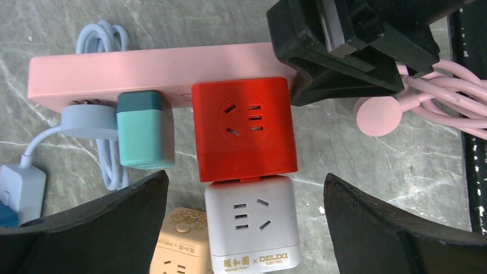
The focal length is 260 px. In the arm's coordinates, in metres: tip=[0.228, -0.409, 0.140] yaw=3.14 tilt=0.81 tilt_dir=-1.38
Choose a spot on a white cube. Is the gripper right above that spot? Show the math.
White cube: pixel (252, 229)
Spot straight below the gripper: (246, 176)
Gap right in the image ≈ 0.003 m
Gap up in the image ≈ -0.034 m
Image right, in the arm's axes = (cos(yaw), sin(yaw)) = (cos(3.14), sin(3.14)) = (-1.000, 0.002)
Image up, in the arm's axes = (-sin(yaw), cos(yaw)) = (-0.002, -1.000)
Move = gap right × image right + gap up × image up = 0.003 × (-1.000, 0.002) + (-0.034) × (-0.002, -1.000) = (-0.003, 0.034) m
Target = tip + move = (0.228, -0.409) + (-0.003, 0.034) = (0.225, -0.375) m
Length of the move = √((-0.003)² + 0.034²) = 0.034 m
Lined up (within 0.02 m)? 0.034 ≥ 0.02, so no
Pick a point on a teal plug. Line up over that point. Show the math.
Teal plug: pixel (144, 130)
Spot straight below the gripper: (246, 176)
Gap right in the image ≈ -0.060 m
Gap up in the image ≈ 0.026 m
Image right, in the arm's axes = (cos(yaw), sin(yaw)) = (cos(3.14), sin(3.14)) = (-1.000, 0.002)
Image up, in the arm's axes = (-sin(yaw), cos(yaw)) = (-0.002, -1.000)
Move = gap right × image right + gap up × image up = -0.060 × (-1.000, 0.002) + 0.026 × (-0.002, -1.000) = (0.060, -0.026) m
Target = tip + move = (0.228, -0.409) + (0.060, -0.026) = (0.288, -0.435) m
Length of the move = √(0.060² + (-0.026)²) = 0.065 m
Already lined up (within 0.02 m)? 0.065 ≥ 0.02, so no
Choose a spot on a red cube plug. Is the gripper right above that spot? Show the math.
Red cube plug: pixel (245, 130)
Spot straight below the gripper: (246, 176)
Gap right in the image ≈ -0.002 m
Gap up in the image ≈ 0.026 m
Image right, in the arm's axes = (cos(yaw), sin(yaw)) = (cos(3.14), sin(3.14)) = (-1.000, 0.002)
Image up, in the arm's axes = (-sin(yaw), cos(yaw)) = (-0.002, -1.000)
Move = gap right × image right + gap up × image up = -0.002 × (-1.000, 0.002) + 0.026 × (-0.002, -1.000) = (0.002, -0.026) m
Target = tip + move = (0.228, -0.409) + (0.002, -0.026) = (0.230, -0.435) m
Length of the move = √(0.002² + (-0.026)²) = 0.026 m
Lined up (within 0.02 m)? 0.026 ≥ 0.02, so no
